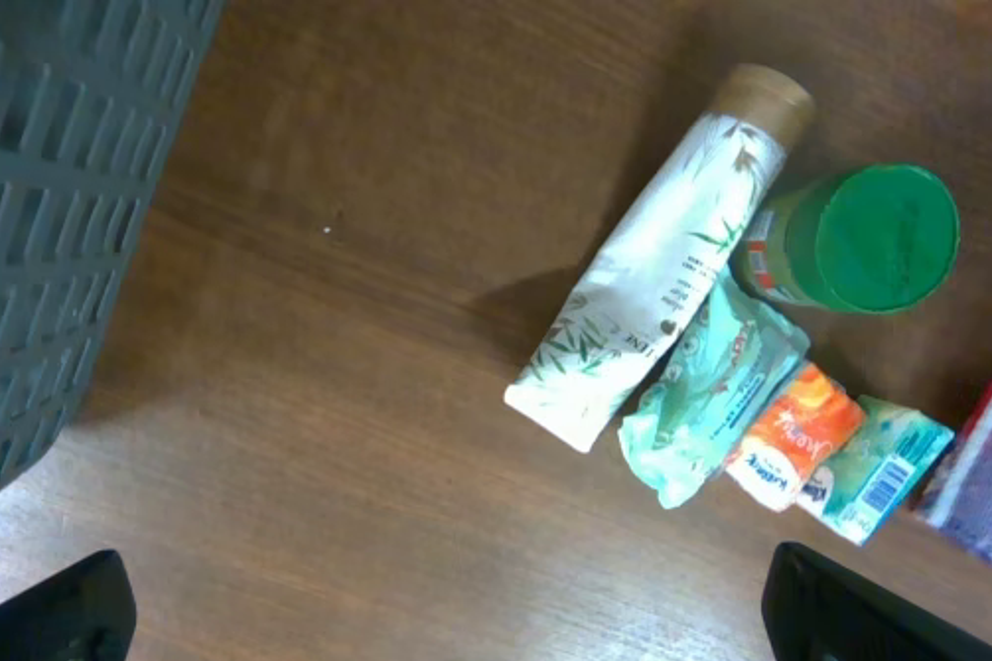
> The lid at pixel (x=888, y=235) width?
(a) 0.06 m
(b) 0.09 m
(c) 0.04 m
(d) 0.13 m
a
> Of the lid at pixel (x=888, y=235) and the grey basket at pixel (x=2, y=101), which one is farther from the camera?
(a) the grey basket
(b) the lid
b
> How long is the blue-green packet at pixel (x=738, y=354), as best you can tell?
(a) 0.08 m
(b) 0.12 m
b
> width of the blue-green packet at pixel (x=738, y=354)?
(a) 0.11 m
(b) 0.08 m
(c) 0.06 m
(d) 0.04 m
c
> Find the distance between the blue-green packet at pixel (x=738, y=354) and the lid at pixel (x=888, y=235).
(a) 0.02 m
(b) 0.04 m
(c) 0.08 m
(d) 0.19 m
c
